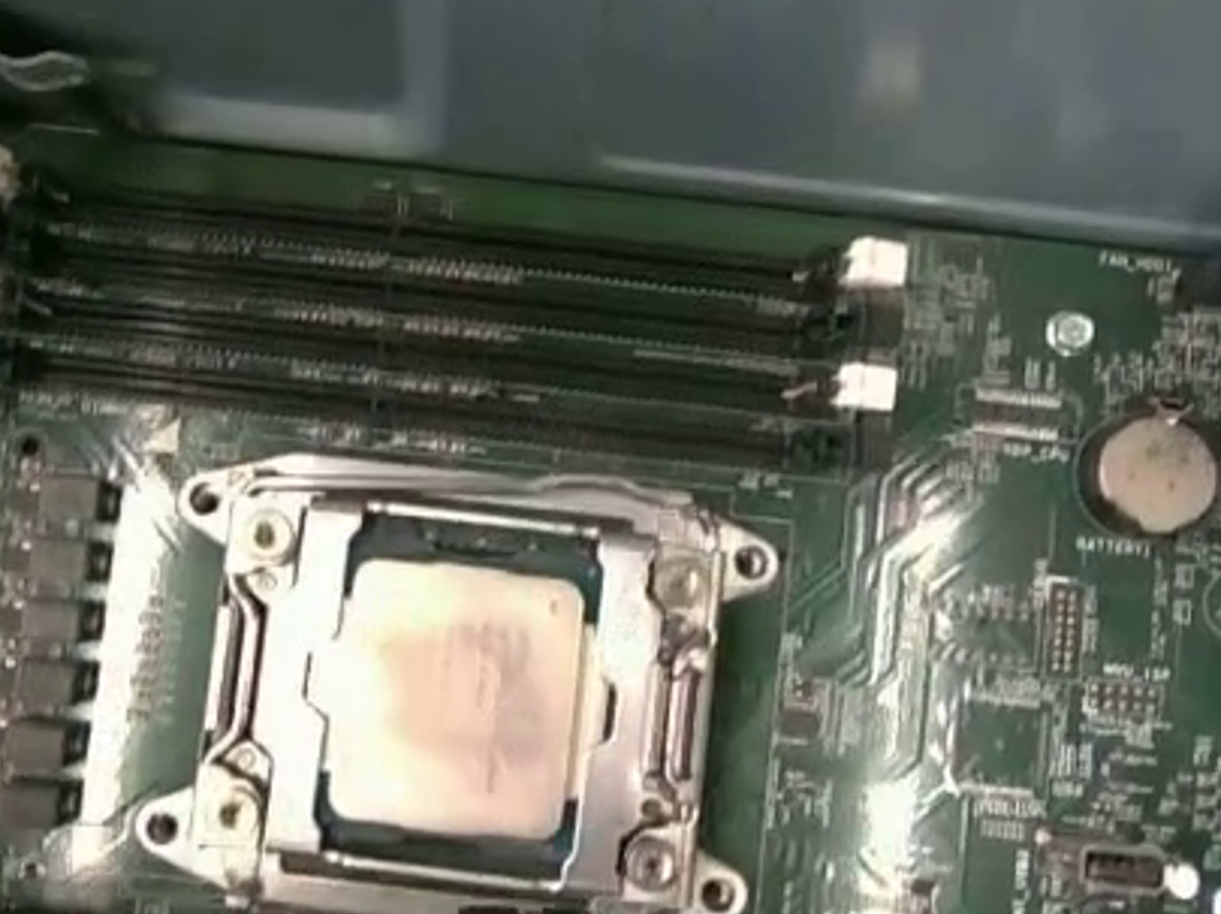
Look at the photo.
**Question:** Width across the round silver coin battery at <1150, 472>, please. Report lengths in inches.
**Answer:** 0.8 inches

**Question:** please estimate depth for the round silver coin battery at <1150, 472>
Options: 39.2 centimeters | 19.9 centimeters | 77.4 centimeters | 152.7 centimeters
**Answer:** 19.9 centimeters

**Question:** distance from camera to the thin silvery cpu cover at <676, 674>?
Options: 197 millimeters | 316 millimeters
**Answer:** 197 millimeters

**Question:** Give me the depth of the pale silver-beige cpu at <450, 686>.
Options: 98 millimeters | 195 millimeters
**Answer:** 195 millimeters

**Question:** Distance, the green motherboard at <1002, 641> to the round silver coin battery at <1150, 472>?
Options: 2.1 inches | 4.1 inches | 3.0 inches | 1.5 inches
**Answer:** 1.5 inches

